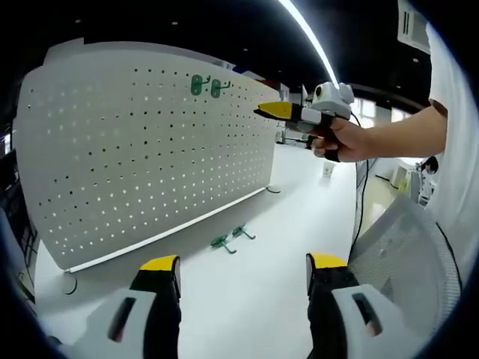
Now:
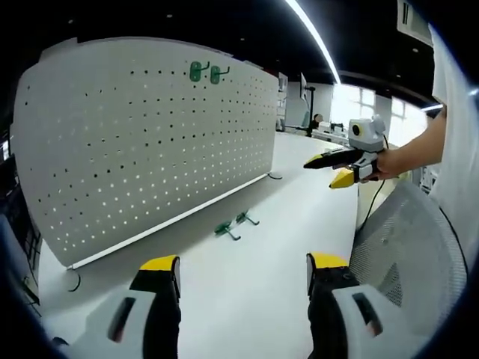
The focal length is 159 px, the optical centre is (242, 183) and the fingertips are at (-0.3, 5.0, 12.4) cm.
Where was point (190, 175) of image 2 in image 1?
[189, 188]
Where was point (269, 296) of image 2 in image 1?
[265, 308]
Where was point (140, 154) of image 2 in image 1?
[140, 165]
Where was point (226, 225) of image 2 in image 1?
[222, 238]
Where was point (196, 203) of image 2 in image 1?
[193, 215]
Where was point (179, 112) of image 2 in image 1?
[180, 125]
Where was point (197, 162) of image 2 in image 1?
[195, 175]
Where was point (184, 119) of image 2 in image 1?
[184, 132]
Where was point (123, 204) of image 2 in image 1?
[122, 214]
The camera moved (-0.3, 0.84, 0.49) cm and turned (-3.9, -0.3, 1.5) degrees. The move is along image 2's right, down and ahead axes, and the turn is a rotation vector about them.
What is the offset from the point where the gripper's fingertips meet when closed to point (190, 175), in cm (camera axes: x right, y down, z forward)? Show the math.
Match in image 1: (189, 188)
Lens distortion: small
Corrected for the turn = (189, 188) rotated by (3.9, 0.3, -1.5) degrees = (190, 179)
Parallax in y = 179 − 175 = 4 px, too small to triangulate
Estimated depth ≈ 33.1 cm
Right of the camera ≈ -11.2 cm
Down from the camera ≈ -1.7 cm
Offset = (right, down, depth) − fingertips = (-11.2, -1.7, 33.1) − (-0.3, 5.0, 12.4) = (-10.9, -6.7, 20.7) cm
Between the fingers? no
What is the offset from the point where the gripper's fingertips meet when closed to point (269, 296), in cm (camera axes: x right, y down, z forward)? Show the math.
Match in image 1: (265, 308)
Lens distortion: too large to triangulate
Estimated depth ≈ 18.6 cm
Right of the camera ≈ 4.1 cm
Down from the camera ≈ 16.6 cm
Offset = (right, down, depth) − fingertips = (4.1, 16.6, 18.6) − (-0.3, 5.0, 12.4) = (4.4, 11.6, 6.2) cm
Between the fingers? no
